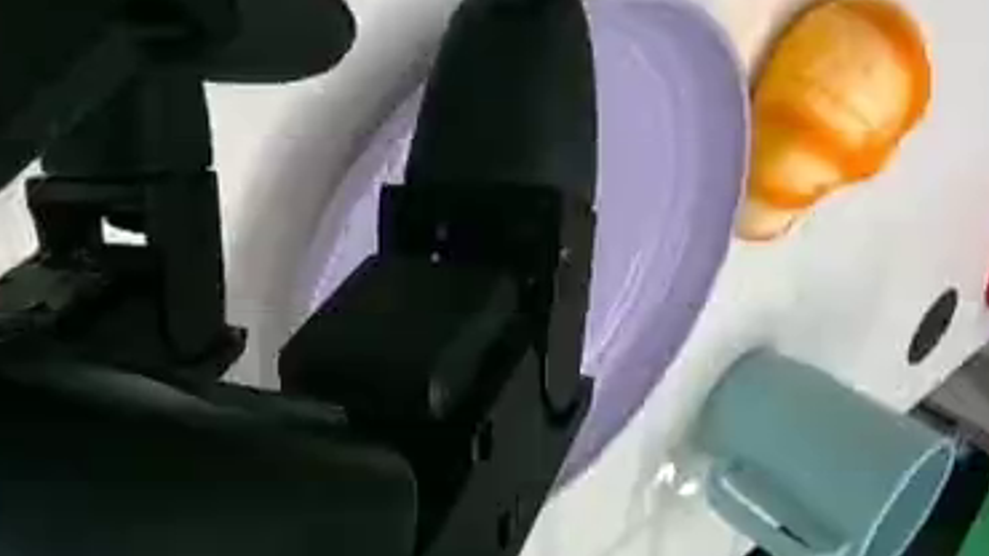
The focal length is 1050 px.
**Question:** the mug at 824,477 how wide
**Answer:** Approximately 11.5 cm.

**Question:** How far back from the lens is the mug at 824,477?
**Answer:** Estimated at 46.9 cm.

